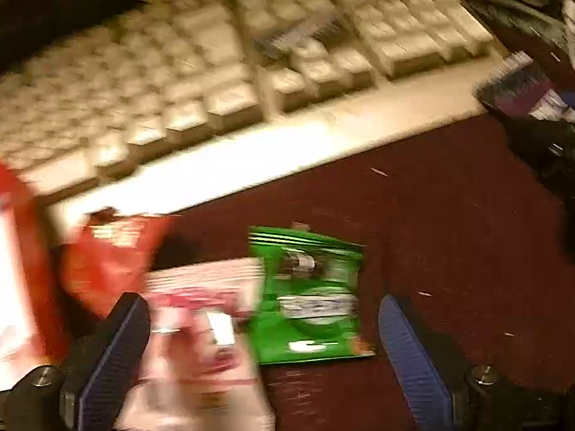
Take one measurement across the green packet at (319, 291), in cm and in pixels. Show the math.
Real size ~ 4.0 cm
Opposite edges: (260, 296), (358, 288)
Apparent size = sqrt((358 - 260)**2 + (296 - 288)**2) = 98 px
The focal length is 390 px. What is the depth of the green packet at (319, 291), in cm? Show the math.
Depth = focal length * real size / apparent size = 390 * 4.0 / 98 = 15.9 cm
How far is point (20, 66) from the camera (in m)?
0.258
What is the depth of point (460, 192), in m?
0.169
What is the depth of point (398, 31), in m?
0.209
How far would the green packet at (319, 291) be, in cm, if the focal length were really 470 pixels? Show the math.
Depth = focal length * real size / apparent size = 470 * 4.0 / 98 = 19.2 cm
